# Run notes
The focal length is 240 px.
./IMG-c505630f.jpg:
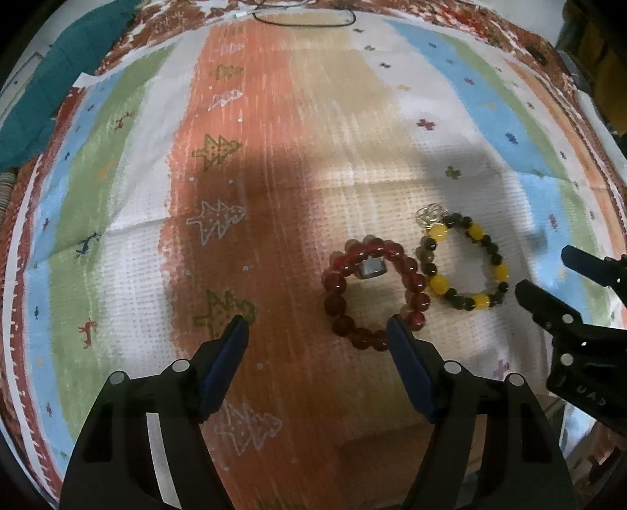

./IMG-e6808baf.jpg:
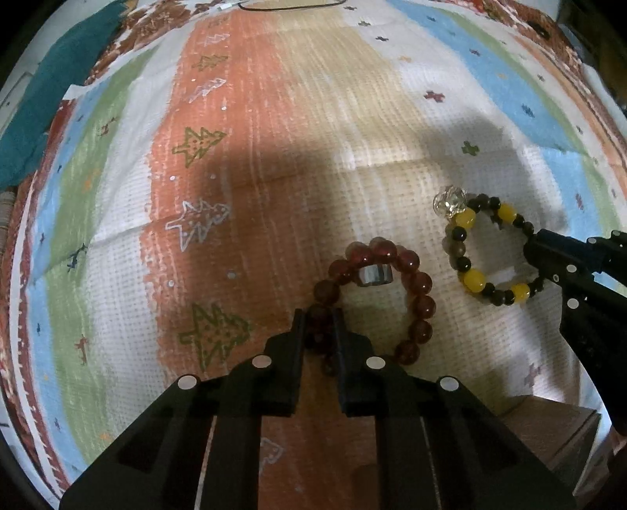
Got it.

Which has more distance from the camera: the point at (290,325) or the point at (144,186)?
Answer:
point at (144,186)
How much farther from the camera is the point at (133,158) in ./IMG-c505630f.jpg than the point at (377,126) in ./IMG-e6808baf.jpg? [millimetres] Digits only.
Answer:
23
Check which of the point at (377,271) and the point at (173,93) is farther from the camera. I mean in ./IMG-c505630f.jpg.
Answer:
point at (173,93)
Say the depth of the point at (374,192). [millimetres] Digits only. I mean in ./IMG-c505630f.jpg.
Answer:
166
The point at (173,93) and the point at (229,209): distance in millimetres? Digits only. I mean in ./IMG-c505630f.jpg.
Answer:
190
